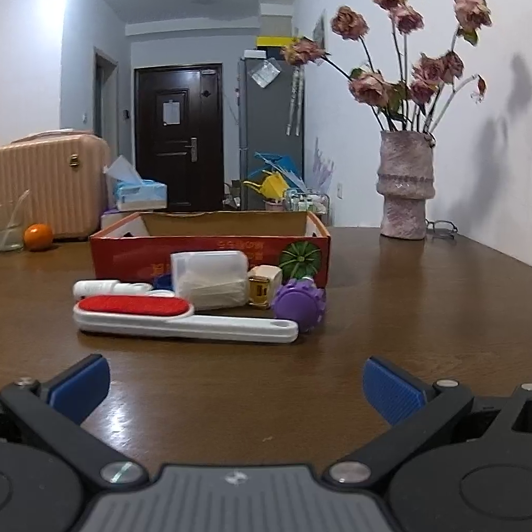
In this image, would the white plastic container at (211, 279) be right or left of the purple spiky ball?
left

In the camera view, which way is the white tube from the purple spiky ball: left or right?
left

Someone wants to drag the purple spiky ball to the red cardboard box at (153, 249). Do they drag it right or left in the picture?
left

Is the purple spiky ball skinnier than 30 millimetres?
no

